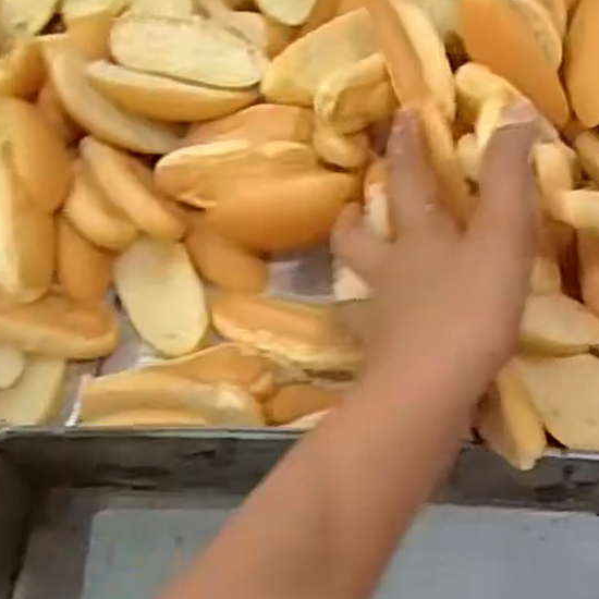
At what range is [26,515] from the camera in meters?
0.437

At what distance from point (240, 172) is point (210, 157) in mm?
21

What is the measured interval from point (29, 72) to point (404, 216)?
0.271 meters

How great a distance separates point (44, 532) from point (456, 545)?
0.201 m

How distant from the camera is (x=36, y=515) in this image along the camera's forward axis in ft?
1.443

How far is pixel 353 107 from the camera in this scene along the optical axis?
1.482ft

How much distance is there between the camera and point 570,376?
0.383 metres

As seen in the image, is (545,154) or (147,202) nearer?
(545,154)

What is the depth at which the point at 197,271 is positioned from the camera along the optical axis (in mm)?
488

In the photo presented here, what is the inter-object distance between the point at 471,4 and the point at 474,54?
2.4cm

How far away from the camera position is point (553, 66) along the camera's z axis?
15.86 inches

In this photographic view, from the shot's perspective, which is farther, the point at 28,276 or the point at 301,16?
the point at 301,16

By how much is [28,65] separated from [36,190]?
0.096 m

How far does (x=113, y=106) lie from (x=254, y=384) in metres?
0.180

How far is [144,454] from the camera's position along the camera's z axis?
16.18 inches

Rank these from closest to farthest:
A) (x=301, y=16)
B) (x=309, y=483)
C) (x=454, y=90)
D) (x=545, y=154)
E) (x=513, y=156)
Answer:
(x=309, y=483), (x=513, y=156), (x=545, y=154), (x=454, y=90), (x=301, y=16)

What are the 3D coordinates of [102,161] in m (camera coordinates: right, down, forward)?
(-0.111, -0.079, 0.498)

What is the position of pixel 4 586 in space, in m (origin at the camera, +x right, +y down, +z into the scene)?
(-0.137, 0.133, 0.420)

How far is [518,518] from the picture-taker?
42.1 centimetres

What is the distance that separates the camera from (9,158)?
463 millimetres

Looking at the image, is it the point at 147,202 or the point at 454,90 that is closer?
the point at 454,90

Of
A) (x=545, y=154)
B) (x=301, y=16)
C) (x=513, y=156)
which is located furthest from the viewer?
(x=301, y=16)

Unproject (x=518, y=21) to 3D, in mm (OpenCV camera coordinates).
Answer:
(103, -131, 398)
